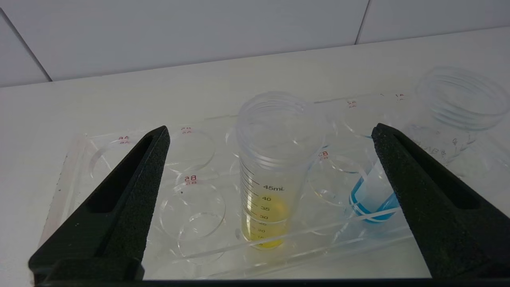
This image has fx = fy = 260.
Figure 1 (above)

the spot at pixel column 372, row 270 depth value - 175 mm
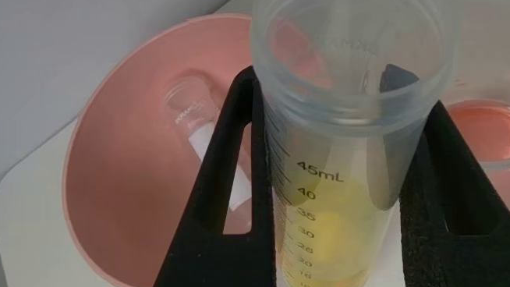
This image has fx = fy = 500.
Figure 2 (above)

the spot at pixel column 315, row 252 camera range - 127 mm
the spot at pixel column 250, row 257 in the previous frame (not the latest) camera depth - 176 mm
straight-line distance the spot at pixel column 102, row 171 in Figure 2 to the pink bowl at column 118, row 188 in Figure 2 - 14 mm
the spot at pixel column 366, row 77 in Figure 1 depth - 316 mm
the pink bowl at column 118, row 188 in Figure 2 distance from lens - 298 mm
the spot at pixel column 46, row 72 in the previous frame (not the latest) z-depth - 299 mm
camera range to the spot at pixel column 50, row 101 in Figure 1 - 281 mm
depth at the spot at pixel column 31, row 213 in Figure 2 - 376 mm
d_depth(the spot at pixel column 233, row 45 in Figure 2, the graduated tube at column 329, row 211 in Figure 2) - 180 mm
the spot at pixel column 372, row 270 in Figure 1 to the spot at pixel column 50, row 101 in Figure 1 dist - 349 mm
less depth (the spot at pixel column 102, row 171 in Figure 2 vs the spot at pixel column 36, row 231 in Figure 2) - the spot at pixel column 102, row 171 in Figure 2
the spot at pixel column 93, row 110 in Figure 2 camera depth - 289 mm
